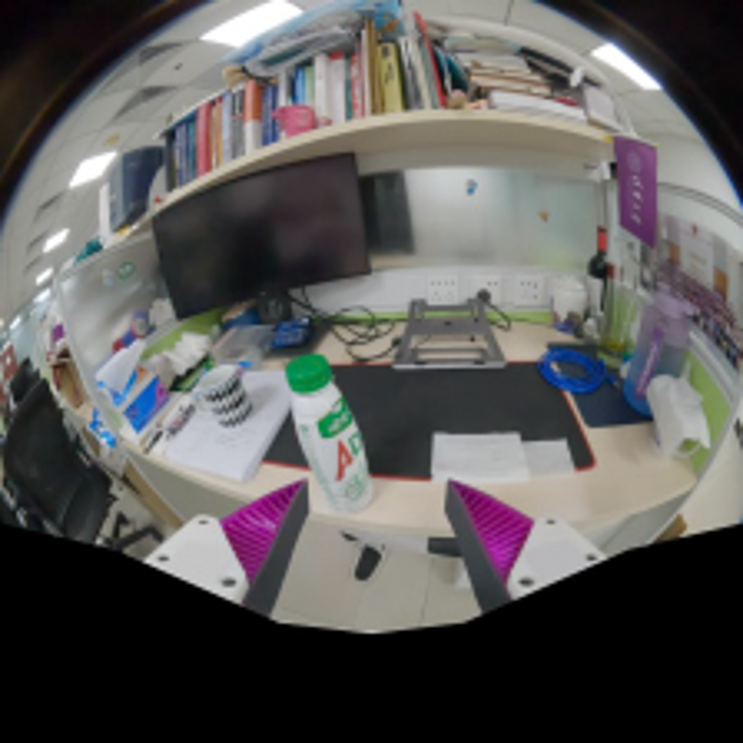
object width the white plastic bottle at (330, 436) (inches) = 1.9
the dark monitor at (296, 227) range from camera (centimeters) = 60.7
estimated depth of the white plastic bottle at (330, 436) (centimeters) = 24.6
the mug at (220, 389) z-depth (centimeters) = 43.0
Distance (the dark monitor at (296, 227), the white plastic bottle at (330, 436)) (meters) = 0.553
